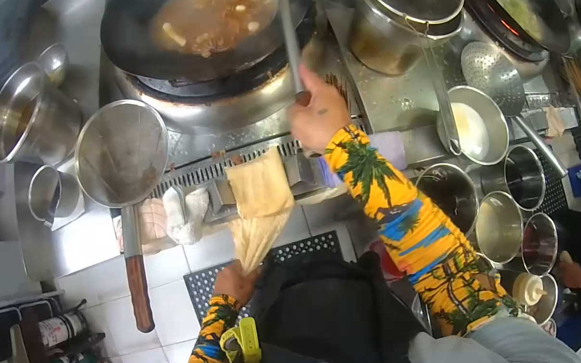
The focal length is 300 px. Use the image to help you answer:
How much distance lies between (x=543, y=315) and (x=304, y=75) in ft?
2.766

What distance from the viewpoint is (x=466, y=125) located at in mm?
615

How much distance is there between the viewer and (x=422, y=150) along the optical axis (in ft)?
2.178

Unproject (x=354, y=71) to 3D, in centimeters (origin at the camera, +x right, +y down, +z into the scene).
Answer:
(15.1, -27.5, 68.0)

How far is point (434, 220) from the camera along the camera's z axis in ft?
1.034

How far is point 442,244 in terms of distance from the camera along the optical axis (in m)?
0.304

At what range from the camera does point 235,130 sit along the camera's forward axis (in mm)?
682

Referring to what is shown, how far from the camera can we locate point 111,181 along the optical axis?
2.001 feet

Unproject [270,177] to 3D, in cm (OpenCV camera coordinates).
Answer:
(-3.9, -0.9, 57.9)

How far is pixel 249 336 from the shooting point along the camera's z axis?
0.290 metres

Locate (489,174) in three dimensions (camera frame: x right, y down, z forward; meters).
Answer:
(0.508, -0.036, 0.634)

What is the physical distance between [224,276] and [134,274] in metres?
0.177

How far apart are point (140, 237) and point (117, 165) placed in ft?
0.695

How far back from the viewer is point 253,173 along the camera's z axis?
583 millimetres

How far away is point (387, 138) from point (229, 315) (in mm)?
467

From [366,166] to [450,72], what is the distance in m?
0.575

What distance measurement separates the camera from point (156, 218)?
56.2 centimetres

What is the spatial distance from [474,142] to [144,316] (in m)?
0.788
